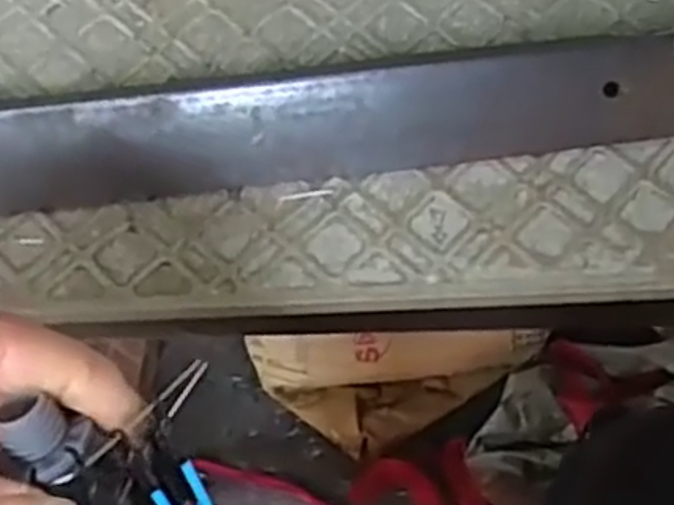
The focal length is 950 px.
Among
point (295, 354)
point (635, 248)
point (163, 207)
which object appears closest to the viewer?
point (635, 248)

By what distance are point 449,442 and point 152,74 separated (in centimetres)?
73.6

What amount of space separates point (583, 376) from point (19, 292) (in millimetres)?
716

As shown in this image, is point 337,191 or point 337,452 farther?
point 337,452

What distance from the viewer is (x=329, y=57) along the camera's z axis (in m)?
0.360

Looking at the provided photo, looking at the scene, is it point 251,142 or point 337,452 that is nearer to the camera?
point 251,142

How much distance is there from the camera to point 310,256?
1.064 ft

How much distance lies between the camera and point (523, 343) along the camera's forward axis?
0.985 meters

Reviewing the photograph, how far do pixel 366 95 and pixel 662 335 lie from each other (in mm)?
659

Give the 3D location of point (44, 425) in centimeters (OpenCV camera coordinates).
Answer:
(-6.7, 4.0, 23.4)

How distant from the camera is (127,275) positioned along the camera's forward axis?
0.332 m

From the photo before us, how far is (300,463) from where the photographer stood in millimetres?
1083

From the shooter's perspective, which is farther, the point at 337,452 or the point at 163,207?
the point at 337,452

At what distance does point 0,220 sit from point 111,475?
0.456ft

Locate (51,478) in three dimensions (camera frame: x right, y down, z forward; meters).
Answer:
(-0.065, 0.052, 0.232)

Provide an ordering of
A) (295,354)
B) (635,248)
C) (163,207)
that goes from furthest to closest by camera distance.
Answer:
(295,354), (163,207), (635,248)

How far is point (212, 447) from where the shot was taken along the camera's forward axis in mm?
1100

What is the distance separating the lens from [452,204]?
0.325m

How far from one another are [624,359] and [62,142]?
0.713 meters

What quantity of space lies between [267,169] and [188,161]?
0.088ft

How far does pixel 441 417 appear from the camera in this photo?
40.95 inches

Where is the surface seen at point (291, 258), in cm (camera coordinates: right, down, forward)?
(-1.5, 0.2, 32.5)

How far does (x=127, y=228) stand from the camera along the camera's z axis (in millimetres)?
339
